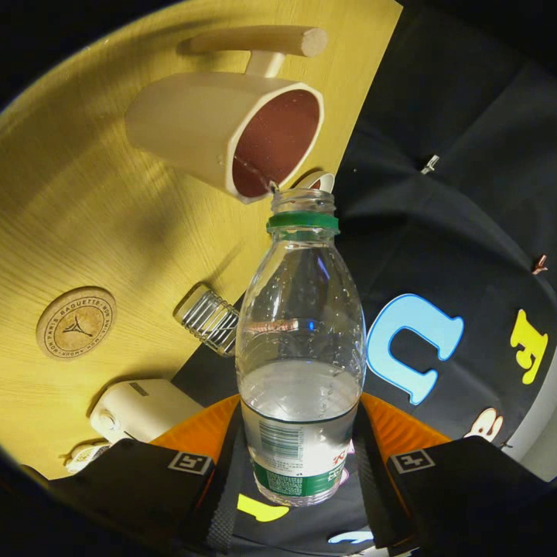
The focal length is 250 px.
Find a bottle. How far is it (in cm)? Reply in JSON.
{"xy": [300, 327], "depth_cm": 9.6}
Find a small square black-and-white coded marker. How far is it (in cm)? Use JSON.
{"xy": [187, 463], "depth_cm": 5.9}
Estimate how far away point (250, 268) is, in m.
0.570
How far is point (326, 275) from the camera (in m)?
0.100
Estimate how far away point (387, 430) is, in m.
0.090
